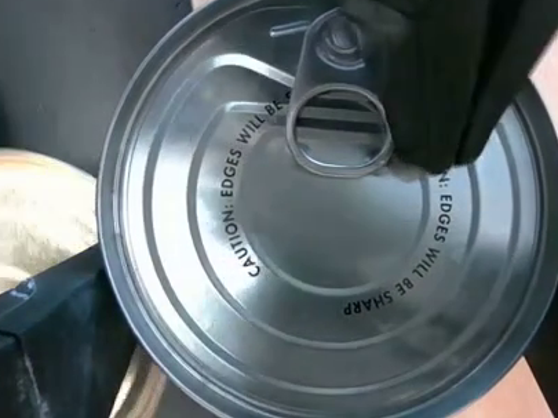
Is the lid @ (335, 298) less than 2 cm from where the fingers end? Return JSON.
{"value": false}

